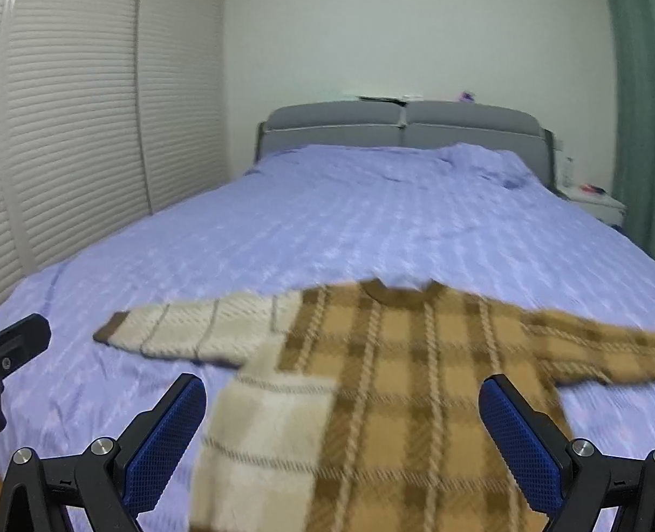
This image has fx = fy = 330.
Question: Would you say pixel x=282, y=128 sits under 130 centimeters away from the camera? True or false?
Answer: False

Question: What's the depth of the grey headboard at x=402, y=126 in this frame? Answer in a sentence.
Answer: It's about 181.9 centimeters away.

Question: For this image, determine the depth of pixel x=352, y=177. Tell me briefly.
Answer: Around 137.9 centimeters.

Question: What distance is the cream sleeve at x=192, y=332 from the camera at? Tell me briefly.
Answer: Approximately 44.8 centimeters.

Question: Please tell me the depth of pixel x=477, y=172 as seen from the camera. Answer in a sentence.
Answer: The camera is 128.3 centimeters from pixel x=477, y=172.

